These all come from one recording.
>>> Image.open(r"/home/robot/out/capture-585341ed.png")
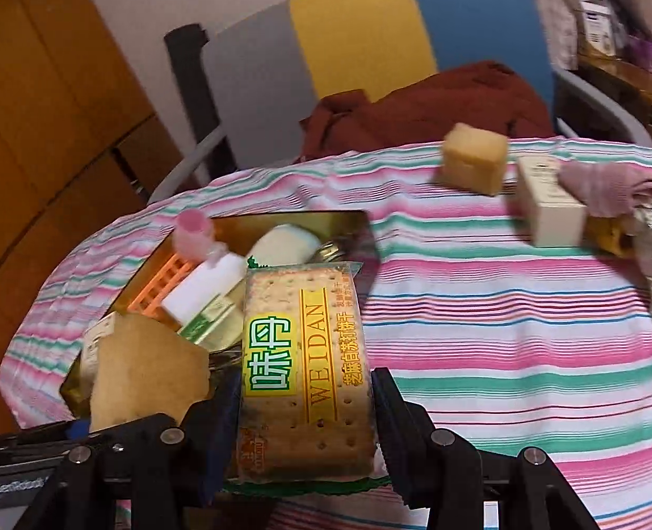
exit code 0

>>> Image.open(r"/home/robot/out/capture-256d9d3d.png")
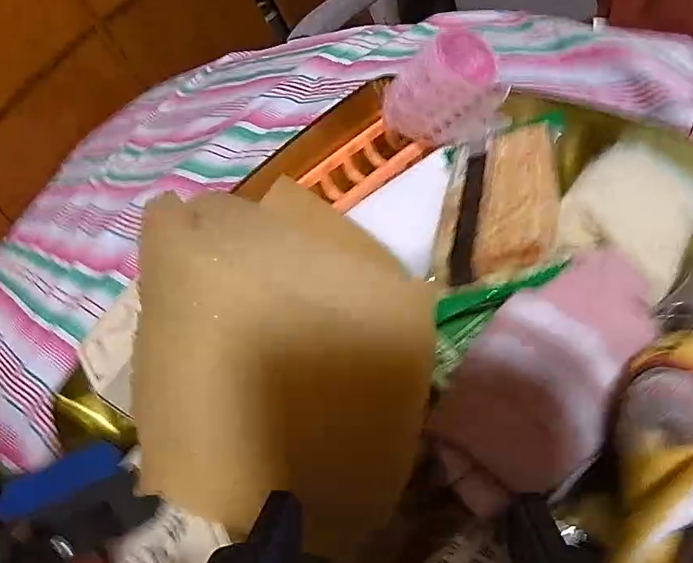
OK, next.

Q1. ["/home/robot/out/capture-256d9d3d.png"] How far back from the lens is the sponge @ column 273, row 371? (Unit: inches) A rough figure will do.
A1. 5 inches

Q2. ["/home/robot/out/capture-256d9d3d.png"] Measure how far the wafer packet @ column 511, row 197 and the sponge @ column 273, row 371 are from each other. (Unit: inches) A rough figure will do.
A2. 5 inches

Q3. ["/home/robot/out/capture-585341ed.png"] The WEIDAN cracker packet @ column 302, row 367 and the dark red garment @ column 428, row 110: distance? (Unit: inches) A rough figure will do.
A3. 26 inches

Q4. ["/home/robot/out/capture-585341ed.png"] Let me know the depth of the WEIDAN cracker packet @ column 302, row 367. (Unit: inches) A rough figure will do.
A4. 5 inches

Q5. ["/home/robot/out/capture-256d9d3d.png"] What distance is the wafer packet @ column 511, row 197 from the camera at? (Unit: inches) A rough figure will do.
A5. 7 inches

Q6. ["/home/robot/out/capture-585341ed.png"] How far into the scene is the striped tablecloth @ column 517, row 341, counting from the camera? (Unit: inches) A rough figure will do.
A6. 8 inches

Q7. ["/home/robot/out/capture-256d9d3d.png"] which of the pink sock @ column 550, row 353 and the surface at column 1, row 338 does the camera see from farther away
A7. the surface at column 1, row 338

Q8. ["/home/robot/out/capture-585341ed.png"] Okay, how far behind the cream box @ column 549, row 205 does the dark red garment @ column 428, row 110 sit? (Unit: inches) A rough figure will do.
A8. 15 inches

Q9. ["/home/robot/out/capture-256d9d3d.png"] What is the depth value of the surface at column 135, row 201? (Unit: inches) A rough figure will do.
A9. 18 inches

